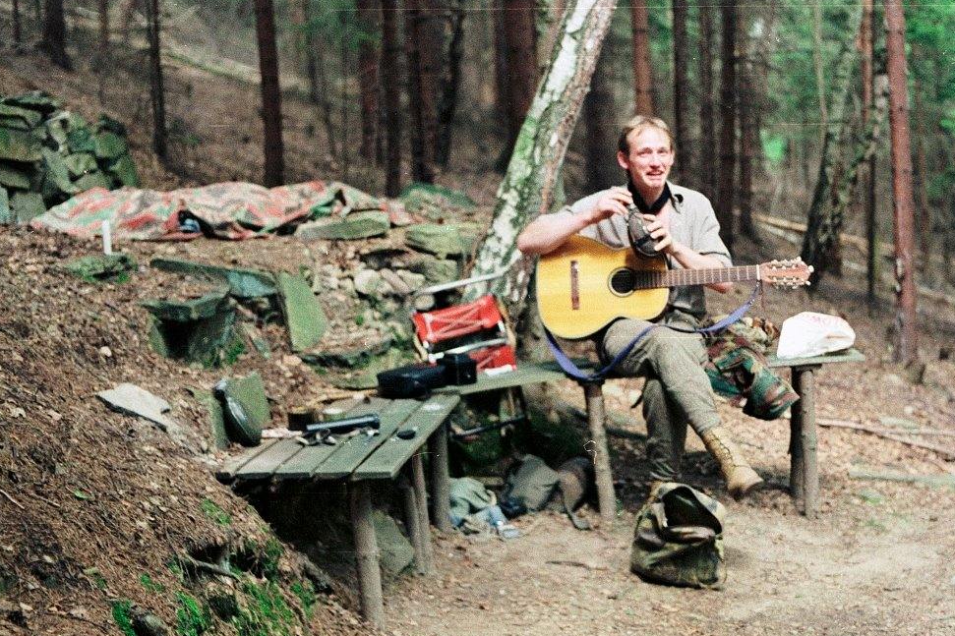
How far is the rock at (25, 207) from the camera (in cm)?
801.6
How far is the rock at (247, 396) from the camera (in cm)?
541.0
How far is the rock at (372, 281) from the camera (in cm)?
753.1
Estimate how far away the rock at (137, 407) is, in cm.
464.5
